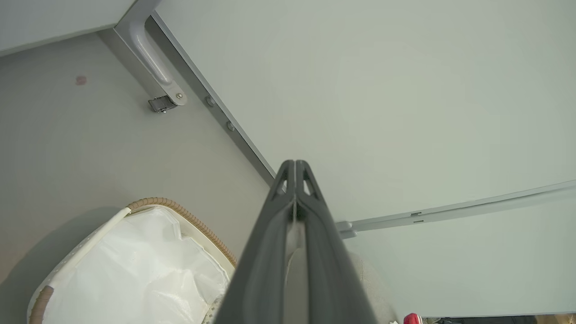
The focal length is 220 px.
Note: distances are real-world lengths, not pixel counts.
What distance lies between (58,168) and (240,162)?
0.469 metres

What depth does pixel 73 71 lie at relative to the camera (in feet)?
1.349

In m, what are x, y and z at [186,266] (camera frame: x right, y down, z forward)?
(-0.205, 0.225, 0.432)

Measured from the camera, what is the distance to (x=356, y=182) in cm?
74.5

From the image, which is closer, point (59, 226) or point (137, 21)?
point (59, 226)

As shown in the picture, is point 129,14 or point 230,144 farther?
point 230,144

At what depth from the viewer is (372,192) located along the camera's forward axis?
29.92 inches

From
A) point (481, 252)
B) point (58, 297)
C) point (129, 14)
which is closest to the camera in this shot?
point (58, 297)

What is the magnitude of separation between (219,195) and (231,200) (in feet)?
0.163

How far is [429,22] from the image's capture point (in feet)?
1.418

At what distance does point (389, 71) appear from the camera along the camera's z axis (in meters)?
0.508

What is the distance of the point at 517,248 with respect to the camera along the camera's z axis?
783mm

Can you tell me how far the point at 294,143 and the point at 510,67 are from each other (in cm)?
54.2

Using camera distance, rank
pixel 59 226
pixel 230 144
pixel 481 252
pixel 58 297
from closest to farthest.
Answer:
pixel 58 297
pixel 59 226
pixel 230 144
pixel 481 252

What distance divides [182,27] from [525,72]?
0.793 metres

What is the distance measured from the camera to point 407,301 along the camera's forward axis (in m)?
1.223

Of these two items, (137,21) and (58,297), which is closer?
(58,297)

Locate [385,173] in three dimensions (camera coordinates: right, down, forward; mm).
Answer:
(309, 61, 697)

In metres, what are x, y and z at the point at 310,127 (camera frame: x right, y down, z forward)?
(0.064, -0.079, 0.647)

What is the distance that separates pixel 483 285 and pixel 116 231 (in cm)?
144.3

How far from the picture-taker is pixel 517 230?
727mm

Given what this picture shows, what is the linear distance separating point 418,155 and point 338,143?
23.2 cm

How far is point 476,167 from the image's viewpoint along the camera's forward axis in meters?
0.616
